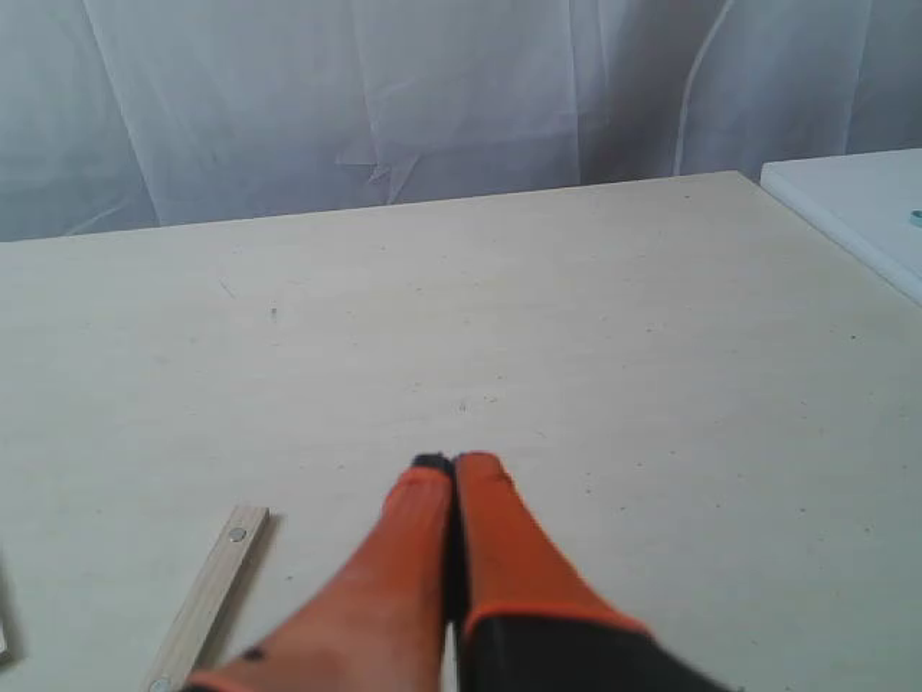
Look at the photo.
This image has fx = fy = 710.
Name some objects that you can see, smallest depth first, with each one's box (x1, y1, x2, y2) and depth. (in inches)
1. wooden stick: [141, 506, 269, 692]; 11.9 in
2. white board: [761, 148, 922, 304]; 23.1 in

